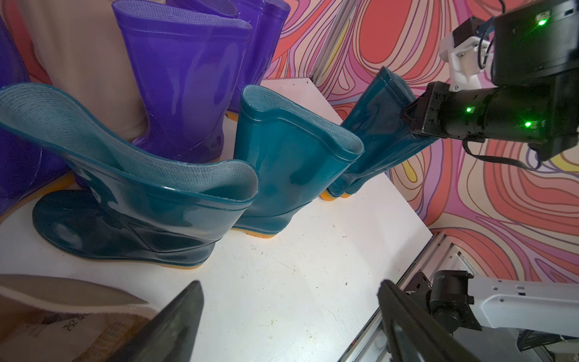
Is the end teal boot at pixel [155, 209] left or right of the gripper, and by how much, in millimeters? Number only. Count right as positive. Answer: -106
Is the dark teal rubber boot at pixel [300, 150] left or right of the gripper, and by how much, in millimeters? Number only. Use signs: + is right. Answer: 13
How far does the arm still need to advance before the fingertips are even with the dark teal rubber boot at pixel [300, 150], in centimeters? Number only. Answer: 18.3
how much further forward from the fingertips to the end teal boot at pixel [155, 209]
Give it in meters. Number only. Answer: 0.069
